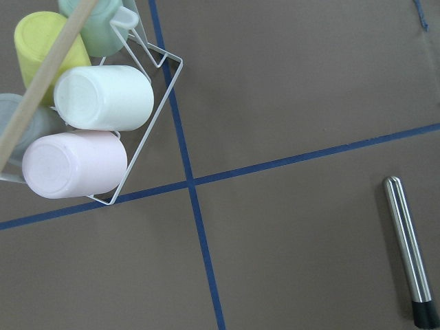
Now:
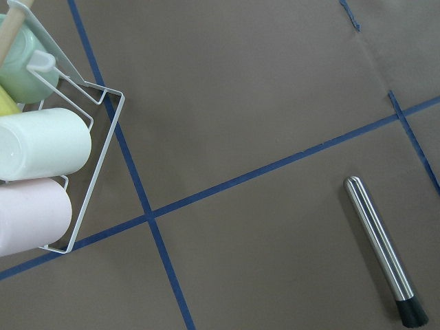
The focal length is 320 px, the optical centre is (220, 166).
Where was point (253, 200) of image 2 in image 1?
[291, 184]
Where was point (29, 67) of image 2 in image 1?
[112, 22]
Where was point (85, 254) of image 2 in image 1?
[126, 208]
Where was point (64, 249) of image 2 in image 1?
[108, 201]
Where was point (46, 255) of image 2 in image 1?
[90, 203]
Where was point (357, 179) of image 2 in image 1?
[398, 179]
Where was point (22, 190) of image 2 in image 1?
[90, 139]
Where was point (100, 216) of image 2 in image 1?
[144, 175]
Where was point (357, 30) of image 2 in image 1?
[425, 30]
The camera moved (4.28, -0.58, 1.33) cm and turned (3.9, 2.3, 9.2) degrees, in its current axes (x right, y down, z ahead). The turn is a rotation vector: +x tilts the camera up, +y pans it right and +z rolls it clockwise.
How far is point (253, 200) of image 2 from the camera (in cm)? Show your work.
Same point in image 1: (291, 184)
Lens distortion: small
With the camera's turn undone = (291, 184) rotated by (-3.9, -2.3, -9.2) degrees = (282, 195)
Disparity in x = 282 - 253 = 29 px
Pixels from centre = 282 - 220 = 62 px
Depth = (focal length * move right - pixels from centre * move ahead) / disparity = (320 * 4.28 - 62 * 1.33) / 29 = (1369.6 - 82.46) / 29 = 1287.14 / 29 = 44.4 cm
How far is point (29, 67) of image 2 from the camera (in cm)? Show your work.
Same point in image 1: (112, 22)
Lens distortion: small
With the camera's turn undone = (112, 22) rotated by (-3.9, -2.3, -9.2) degrees = (81, 65)
Disparity in x = 81 - 29 = 52 px
Pixels from centre = 81 - 220 = -139 px
Depth = (focal length * move right - pixels from centre * move ahead) / disparity = (320 * 4.28 - (-139) * 1.33) / 52 = (1369.6 - (-184.87)) / 52 = 1554.47 / 52 = 29.9 cm
